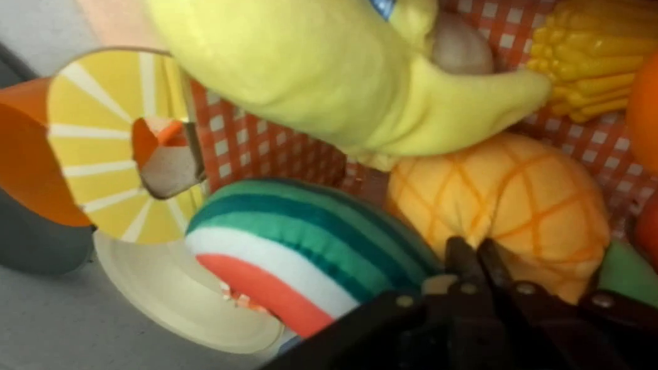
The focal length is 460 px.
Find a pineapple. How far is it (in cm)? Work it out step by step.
Location: (532, 197)
Endpoints: (394, 165), (609, 241)
Apparent span = sqrt((609 - 394)^2 + (241 - 165)^2) = 228 px
Physical span ≈ 8.5 cm
Depth = focal length * physical span / apparent span = 460 * 8.5 / 228 = 17.1 cm
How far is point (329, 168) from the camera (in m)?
0.243
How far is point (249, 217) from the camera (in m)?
0.154
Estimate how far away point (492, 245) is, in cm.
15.7
